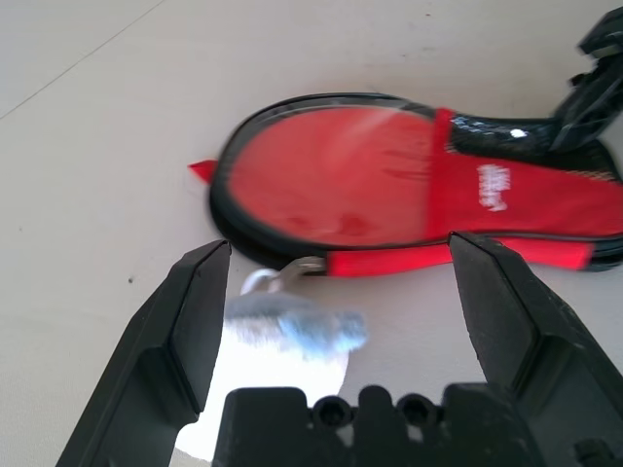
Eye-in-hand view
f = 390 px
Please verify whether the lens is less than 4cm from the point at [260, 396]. nope
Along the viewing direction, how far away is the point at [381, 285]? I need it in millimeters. about 261mm
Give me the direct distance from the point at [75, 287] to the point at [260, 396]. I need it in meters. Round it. about 0.26m
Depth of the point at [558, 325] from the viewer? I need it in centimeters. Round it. about 7cm
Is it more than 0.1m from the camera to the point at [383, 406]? nope
